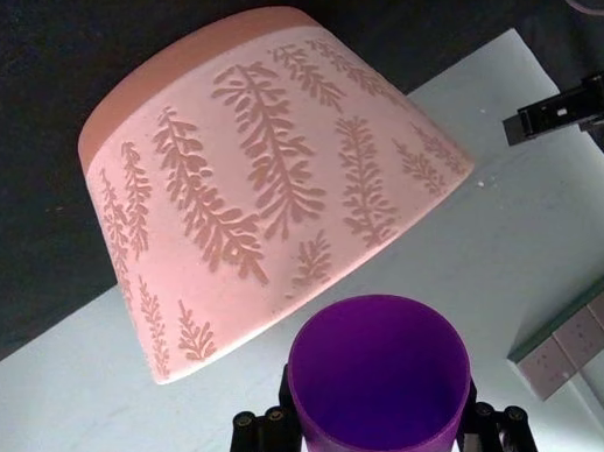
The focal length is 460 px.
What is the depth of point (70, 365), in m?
0.756
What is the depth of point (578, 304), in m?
0.865
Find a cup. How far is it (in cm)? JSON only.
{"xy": [378, 385], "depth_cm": 16.6}
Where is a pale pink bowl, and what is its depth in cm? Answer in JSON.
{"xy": [252, 197], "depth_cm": 11.1}
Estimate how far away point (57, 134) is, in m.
0.135
